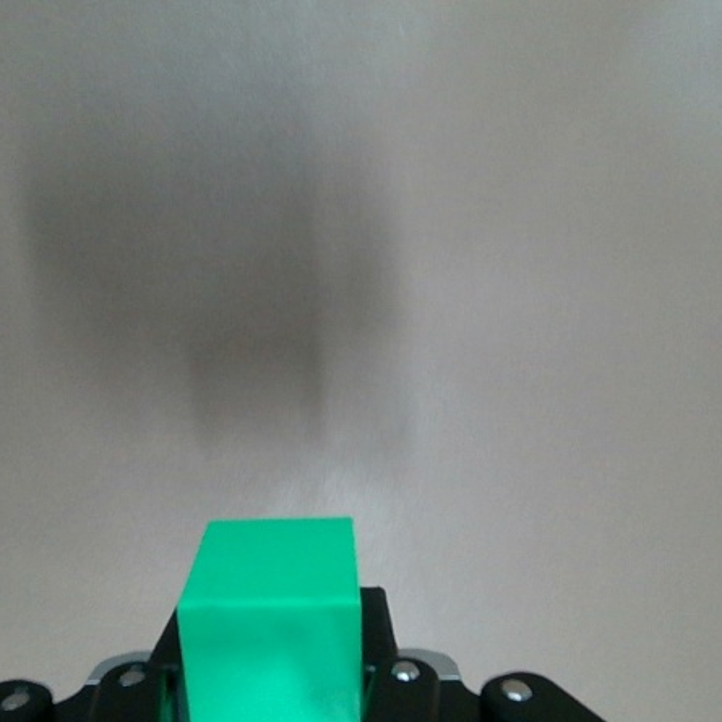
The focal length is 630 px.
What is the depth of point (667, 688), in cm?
28.2
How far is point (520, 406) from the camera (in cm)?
26.4
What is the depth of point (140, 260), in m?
0.250
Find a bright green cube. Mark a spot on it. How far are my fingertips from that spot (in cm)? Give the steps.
Where the fingertips would meet: pixel (284, 620), depth: about 16.4 cm
Bright green cube: pixel (268, 609), depth: about 11.6 cm
Forward = object depth - fingertip depth = 11.6 - 16.4 = -4.8 cm
Right of the fingertips: about 0.0 cm
Down from the fingertips: about -1.9 cm
Straight-line distance = sqrt(forward^2 + right^2 + down^2) = sqrt((-4.8)^2 + 0.0^2 + (-1.9)^2) = 5.2 cm
